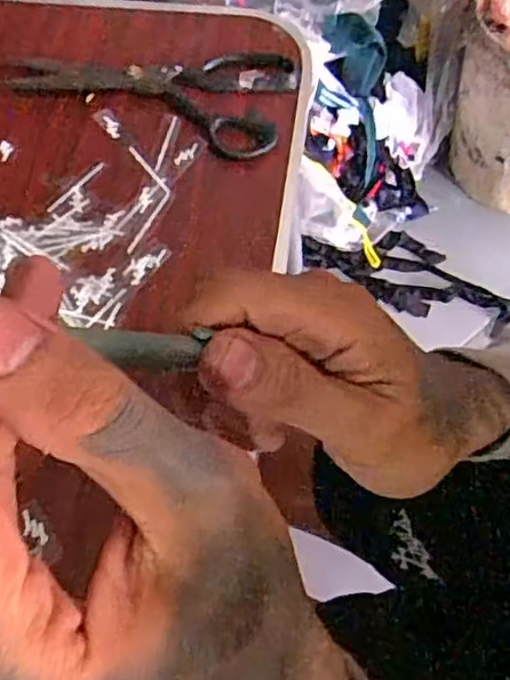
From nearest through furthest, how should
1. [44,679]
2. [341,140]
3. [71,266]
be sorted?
[44,679]
[71,266]
[341,140]

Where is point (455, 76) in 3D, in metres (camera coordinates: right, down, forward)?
(0.351, -0.464, 1.152)

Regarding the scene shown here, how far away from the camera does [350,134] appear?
1.14 m

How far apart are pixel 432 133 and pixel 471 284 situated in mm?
279

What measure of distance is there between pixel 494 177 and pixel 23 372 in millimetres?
1128

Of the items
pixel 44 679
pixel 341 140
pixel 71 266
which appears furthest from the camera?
pixel 341 140

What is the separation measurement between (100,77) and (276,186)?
0.582ft

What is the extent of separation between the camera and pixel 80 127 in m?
0.56

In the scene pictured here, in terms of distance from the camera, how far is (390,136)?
1.17 m

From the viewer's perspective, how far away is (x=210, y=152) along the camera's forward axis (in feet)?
1.75

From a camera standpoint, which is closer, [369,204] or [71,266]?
[71,266]

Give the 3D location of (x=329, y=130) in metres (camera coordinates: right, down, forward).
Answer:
(0.124, -0.349, 1.122)

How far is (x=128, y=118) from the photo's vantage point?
554mm

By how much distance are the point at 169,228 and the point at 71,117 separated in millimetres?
133

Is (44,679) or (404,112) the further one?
(404,112)

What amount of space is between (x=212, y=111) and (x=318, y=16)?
23.46 inches

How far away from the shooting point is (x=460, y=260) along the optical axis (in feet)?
4.02

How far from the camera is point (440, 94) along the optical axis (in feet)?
3.83

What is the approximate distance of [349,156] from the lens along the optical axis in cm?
115.4

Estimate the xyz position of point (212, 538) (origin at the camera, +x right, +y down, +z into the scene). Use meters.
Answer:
(-0.009, 0.043, 0.161)

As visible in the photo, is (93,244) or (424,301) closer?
(93,244)

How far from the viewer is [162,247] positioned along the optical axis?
510 millimetres
